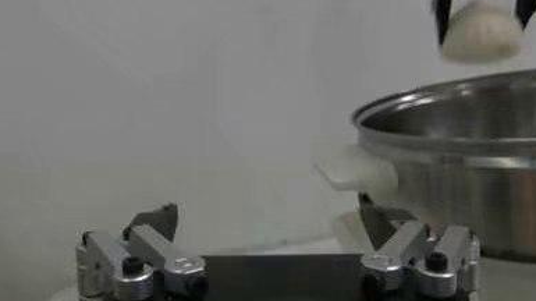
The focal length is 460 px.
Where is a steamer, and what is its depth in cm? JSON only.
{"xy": [535, 179], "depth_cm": 25.3}
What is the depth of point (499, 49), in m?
0.421
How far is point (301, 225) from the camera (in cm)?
69.1
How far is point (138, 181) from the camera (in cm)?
66.8
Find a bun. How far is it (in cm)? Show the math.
Position in the image: (483, 29)
Edge pixels: (482, 0), (482, 63)
Span in the image = 63 - 0 = 63 px
Real span ≈ 6.0 cm
Distance = focal length · real span / span in the image = 460 · 6.0 / 63 = 43.8 cm
